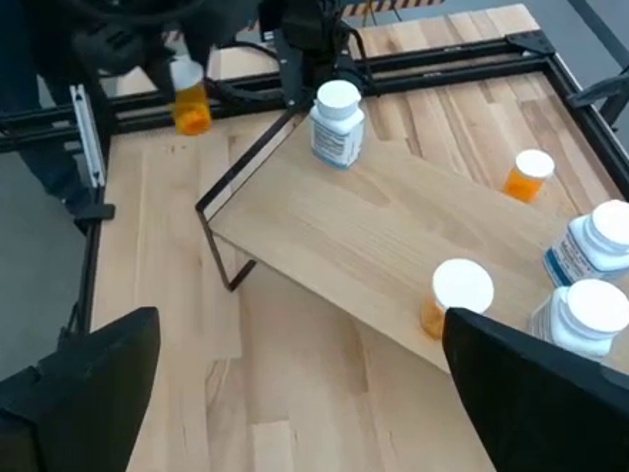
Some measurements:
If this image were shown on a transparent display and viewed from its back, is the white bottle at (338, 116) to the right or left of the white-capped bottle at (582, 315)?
Right.

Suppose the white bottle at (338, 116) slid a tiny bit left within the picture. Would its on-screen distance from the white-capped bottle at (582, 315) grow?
Yes.

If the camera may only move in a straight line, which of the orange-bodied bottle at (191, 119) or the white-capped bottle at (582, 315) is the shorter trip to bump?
The white-capped bottle.

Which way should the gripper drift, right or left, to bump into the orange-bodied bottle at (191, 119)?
Left.

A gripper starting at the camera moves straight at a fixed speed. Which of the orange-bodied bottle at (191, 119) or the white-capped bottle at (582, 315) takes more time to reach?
The orange-bodied bottle.

